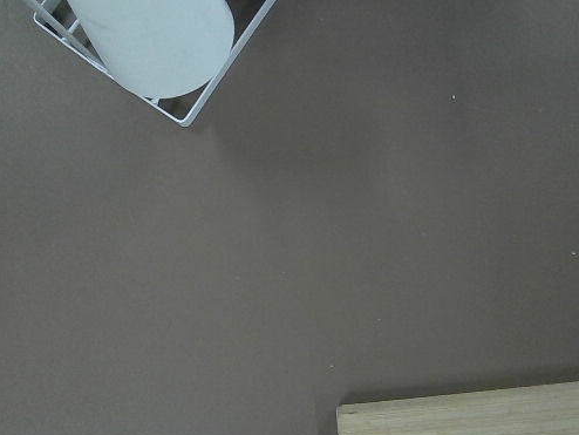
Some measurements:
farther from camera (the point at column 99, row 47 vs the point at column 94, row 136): point at column 94, row 136
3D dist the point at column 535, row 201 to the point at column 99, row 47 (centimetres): 29.2
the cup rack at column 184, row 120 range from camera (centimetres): 37.6
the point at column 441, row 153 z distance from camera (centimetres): 37.8
